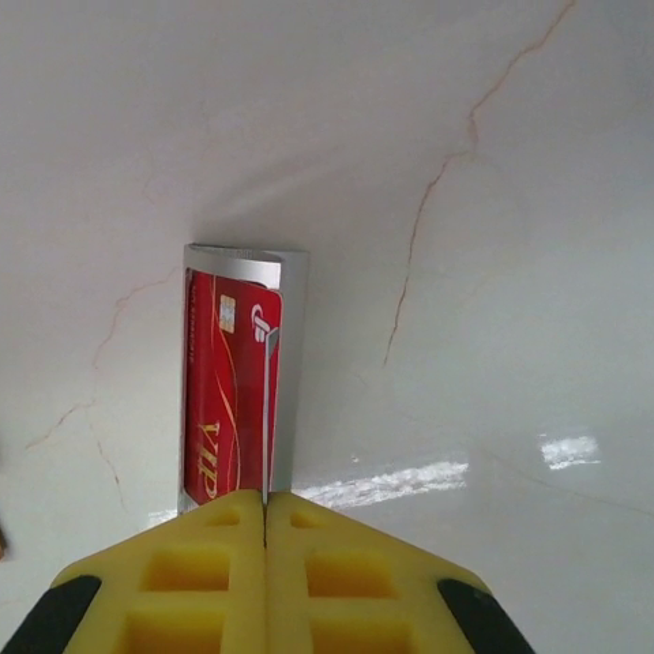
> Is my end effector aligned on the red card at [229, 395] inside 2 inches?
Yep.
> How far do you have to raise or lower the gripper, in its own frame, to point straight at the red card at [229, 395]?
Go 2.3 centimetres down.
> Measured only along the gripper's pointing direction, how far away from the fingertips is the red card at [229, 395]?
7.2 centimetres more.
